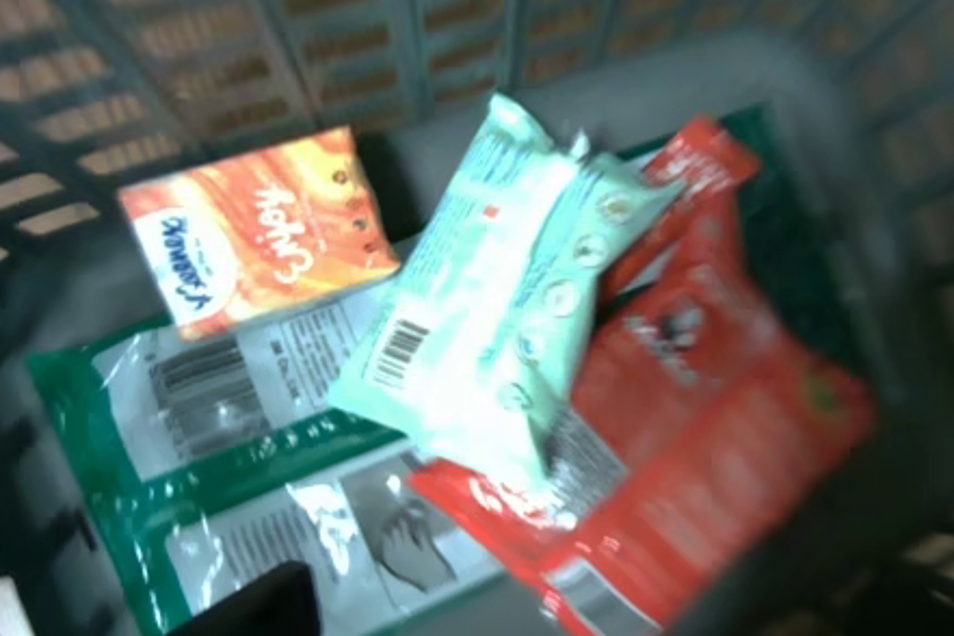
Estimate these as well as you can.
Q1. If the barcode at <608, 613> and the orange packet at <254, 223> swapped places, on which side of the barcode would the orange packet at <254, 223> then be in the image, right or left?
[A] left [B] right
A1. [B] right

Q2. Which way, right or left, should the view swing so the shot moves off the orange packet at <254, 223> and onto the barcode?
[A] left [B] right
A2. [B] right

